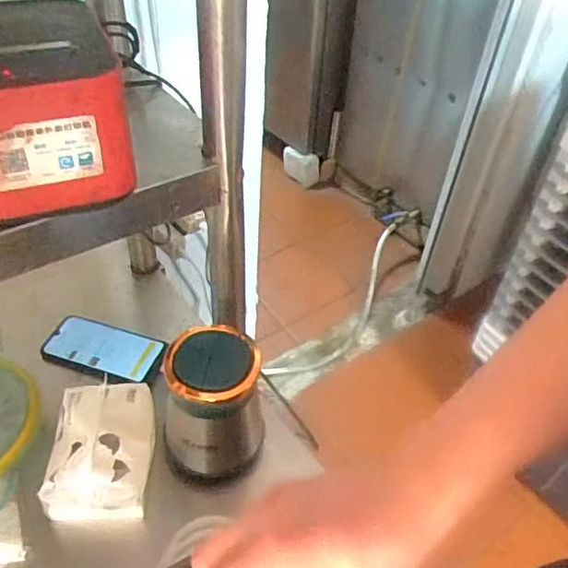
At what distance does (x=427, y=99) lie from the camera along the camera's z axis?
1885mm

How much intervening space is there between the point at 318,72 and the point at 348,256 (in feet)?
2.440

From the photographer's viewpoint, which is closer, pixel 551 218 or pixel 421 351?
pixel 551 218

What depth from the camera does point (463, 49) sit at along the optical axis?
5.848 feet

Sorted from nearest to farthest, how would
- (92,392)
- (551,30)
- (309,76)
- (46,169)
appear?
(46,169), (92,392), (551,30), (309,76)

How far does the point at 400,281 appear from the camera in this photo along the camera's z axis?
191.9 centimetres

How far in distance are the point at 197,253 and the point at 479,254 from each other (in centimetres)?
121.6

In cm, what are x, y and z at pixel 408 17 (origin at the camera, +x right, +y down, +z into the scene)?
(38.2, -82.1, 176.2)

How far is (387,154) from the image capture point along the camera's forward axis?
6.662 ft

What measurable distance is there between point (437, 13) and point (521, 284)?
3.186 ft

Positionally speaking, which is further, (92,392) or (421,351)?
(421,351)

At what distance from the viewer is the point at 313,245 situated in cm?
206.2

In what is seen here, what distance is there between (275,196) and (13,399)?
1.666 meters

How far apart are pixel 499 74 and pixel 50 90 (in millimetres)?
1319

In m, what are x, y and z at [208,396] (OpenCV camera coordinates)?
(-0.065, 0.098, 0.497)

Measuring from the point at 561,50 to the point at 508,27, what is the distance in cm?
22.6

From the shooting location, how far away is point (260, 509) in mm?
325

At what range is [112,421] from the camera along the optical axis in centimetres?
56.4

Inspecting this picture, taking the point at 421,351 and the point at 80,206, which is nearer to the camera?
the point at 80,206

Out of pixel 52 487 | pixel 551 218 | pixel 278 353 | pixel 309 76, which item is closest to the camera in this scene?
pixel 52 487

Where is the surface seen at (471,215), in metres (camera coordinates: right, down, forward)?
(0.564, -0.207, 1.722)

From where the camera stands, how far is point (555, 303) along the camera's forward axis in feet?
1.142

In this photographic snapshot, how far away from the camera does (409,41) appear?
180.8 centimetres
